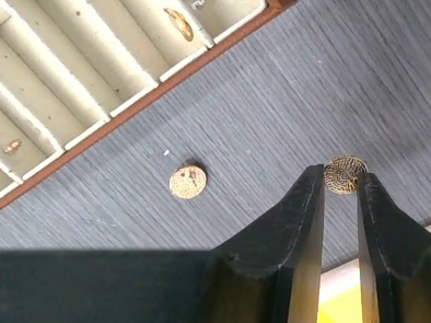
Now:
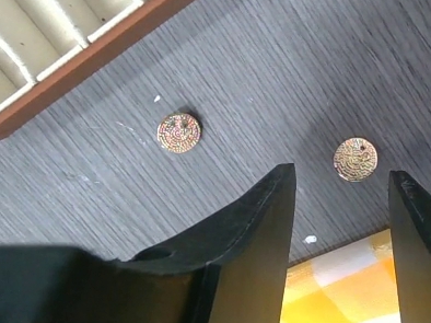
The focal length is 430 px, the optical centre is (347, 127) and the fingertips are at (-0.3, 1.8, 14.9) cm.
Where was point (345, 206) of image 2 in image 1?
[334, 235]
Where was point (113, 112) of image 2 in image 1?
[127, 165]
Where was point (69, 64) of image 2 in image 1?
[94, 135]
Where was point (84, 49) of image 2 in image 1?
[107, 123]
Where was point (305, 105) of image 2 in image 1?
[296, 153]
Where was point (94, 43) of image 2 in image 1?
[116, 117]
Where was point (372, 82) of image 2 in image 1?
[352, 133]
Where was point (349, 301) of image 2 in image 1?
[344, 313]
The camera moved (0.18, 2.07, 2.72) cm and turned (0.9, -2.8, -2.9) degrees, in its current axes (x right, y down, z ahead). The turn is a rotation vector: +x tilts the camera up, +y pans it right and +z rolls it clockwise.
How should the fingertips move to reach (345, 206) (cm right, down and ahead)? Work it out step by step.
Same point in image 1: (334, 235)
Lens distortion: small
With the camera's turn undone = (334, 235) rotated by (-0.9, 2.8, 2.9) degrees = (349, 242)
Shift in y = 242 − 206 = 36 px
Pixels from centre = 242 − 127 = 115 px
Depth = (focal length × move down − pixels from centre × move ahead) / shift = (430 × 2.07 − 115 × 2.72) / 36 = (890.1 − 312.8) / 36 = 577.3 / 36 = 16.0 cm
Right of the camera = (x − centre x) × depth / focal length = (345 − 347) × 16.0 / 430 = -0.1 cm
Down from the camera = (y − centre y) × depth / focal length = (206 − 127) × 16.0 / 430 = 2.9 cm
Offset = (right, down, depth) − fingertips = (-0.1, 2.9, 16.0) − (-0.3, 1.8, 14.9) = (0.2, 1.1, 1.1) cm
Between the fingers? maybe
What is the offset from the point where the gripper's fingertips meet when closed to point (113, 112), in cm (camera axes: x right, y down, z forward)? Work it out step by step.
Same point in image 1: (127, 165)
Lens distortion: small
With the camera's turn undone = (127, 165) rotated by (-0.9, 2.8, 2.9) degrees = (151, 160)
Shift in y = 160 − 112 = 48 px
Pixels from centre = 160 − 127 = 33 px
Depth = (focal length × move down − pixels from centre × move ahead) / shift = (430 × 2.07 − 33 × 2.72) / 48 = (890.1 − 89.76) / 48 = 800.34 / 48 = 16.7 cm
Right of the camera = (x − centre x) × depth / focal length = (113 − 347) × 16.7 / 430 = -9.1 cm
Down from the camera = (y − centre y) × depth / focal length = (112 − 127) × 16.7 / 430 = -0.6 cm
Offset = (right, down, depth) − fingertips = (-9.1, -0.6, 16.7) − (-0.3, 1.8, 14.9) = (-8.8, -2.4, 1.8) cm
Between the fingers? no
